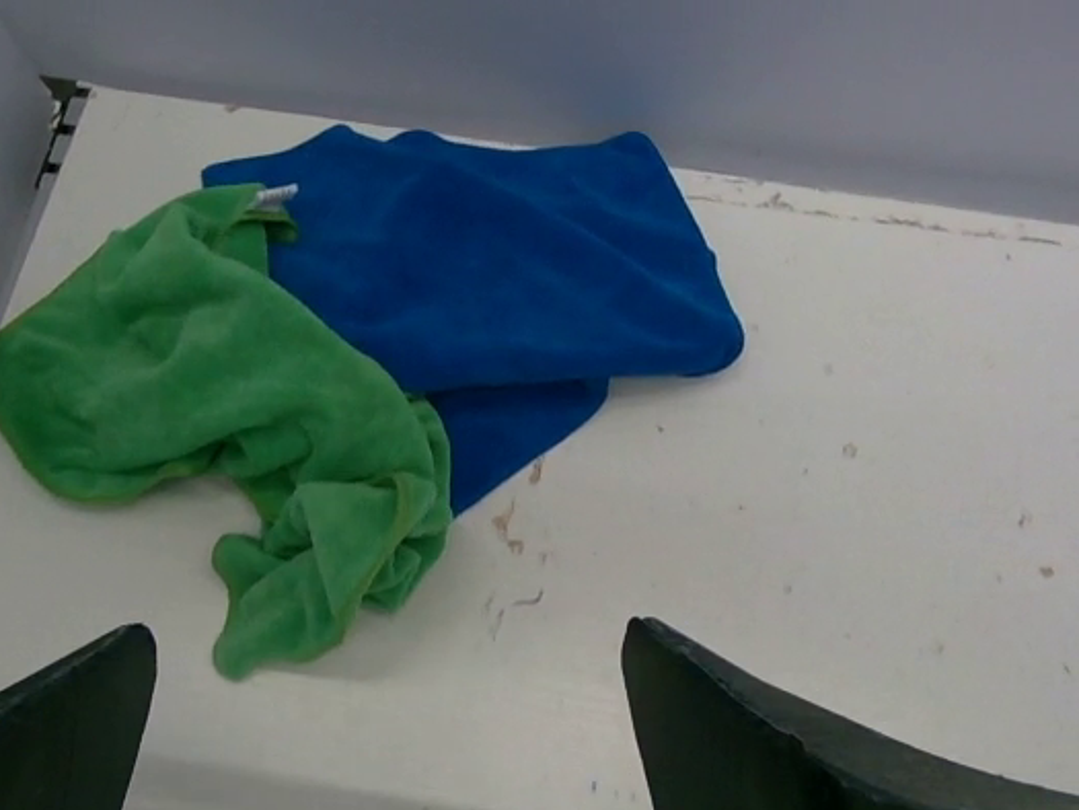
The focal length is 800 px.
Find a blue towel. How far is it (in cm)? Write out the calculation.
Location: (506, 278)
Edge pixels: (413, 132), (574, 428)
Apparent size = √((574 - 413)² + (428 - 132)²) = 337 px
Physical size ≈ 18.3 cm
Distance from the camera = focal length · physical size / apparent size = 800 · 18.3 / 337 = 43.4 cm
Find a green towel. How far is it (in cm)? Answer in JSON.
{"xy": [167, 364], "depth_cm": 35.6}
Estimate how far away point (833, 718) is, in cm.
9.7
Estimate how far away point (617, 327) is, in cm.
39.8
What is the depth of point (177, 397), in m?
0.356
